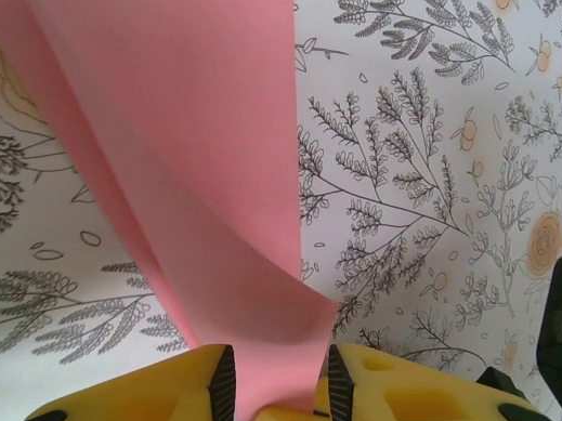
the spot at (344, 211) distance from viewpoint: 154 millimeters
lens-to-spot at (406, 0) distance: 153 millimeters
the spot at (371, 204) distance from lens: 162 millimeters
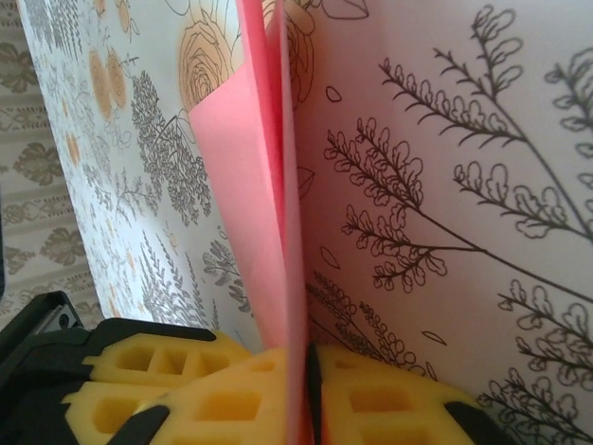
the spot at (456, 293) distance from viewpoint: 63 millimeters
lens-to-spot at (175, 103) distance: 139 millimeters
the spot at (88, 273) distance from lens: 662 millimeters
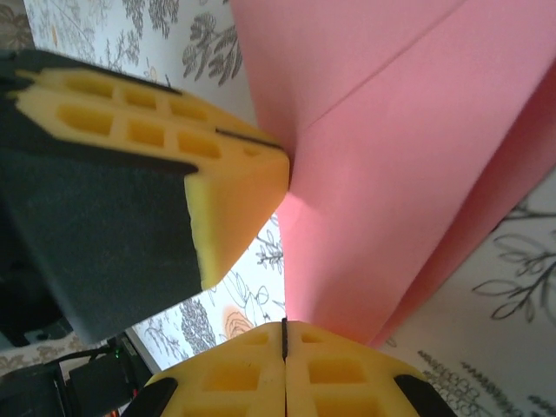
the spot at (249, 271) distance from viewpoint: 137 millimeters
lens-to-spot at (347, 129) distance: 81 millimeters
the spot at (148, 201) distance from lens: 65 millimeters
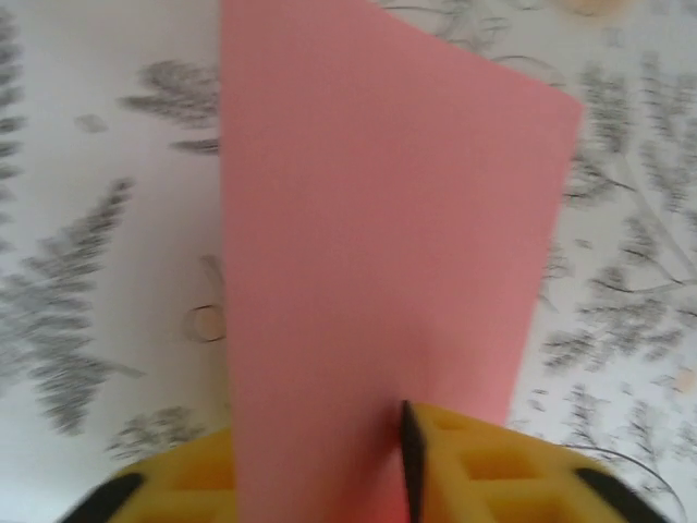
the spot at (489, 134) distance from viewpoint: 94 millimeters
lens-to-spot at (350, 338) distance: 87 millimeters
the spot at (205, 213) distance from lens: 79 millimeters
